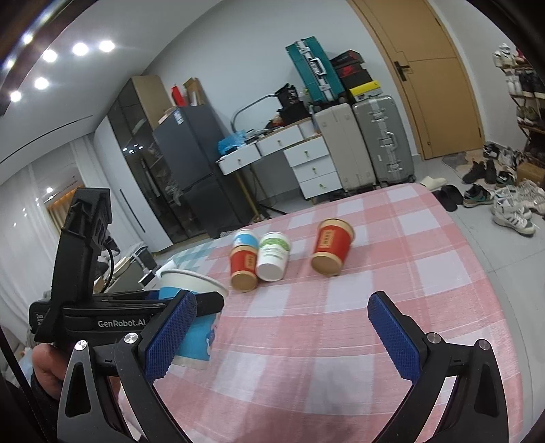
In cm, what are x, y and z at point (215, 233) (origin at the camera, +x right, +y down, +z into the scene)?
(-75.5, -2.5, 230.5)

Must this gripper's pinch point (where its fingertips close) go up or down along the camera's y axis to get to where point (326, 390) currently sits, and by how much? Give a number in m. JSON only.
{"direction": "down", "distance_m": 0.139}

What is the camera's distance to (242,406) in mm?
199

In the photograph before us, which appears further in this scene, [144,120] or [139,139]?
[139,139]

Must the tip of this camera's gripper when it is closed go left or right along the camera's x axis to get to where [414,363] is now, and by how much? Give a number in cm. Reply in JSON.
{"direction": "right", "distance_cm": 5.1}

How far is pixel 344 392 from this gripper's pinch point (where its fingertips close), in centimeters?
15.8

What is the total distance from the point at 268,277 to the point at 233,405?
0.819 feet

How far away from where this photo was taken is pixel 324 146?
1546 mm

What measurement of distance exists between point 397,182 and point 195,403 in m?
1.801

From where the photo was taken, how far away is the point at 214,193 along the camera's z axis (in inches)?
79.42

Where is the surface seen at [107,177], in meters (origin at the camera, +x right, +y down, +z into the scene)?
(-2.815, -0.947, 2.419)

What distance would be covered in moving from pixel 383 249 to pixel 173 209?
2632mm

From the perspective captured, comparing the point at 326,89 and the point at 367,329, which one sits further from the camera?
the point at 326,89

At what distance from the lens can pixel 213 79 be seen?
5.938 ft

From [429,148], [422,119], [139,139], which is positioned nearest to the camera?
[422,119]

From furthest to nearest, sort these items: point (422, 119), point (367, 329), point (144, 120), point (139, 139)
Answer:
point (139, 139) → point (144, 120) → point (422, 119) → point (367, 329)

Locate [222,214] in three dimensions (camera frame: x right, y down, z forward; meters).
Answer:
(-0.614, -0.227, 2.135)

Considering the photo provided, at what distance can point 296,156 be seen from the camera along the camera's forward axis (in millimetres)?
1651

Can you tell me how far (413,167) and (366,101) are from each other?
0.641 m

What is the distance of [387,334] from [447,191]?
1490mm

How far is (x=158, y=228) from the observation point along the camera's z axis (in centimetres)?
264.6

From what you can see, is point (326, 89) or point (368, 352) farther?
point (326, 89)

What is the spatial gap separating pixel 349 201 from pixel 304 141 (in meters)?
1.198

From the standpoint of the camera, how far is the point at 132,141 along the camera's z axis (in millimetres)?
2030

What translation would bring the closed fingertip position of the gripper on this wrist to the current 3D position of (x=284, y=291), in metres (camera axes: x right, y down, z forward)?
(0.004, 0.065, 0.246)

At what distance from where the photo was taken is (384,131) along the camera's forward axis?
131.1 cm

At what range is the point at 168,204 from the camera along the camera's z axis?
94.62 inches
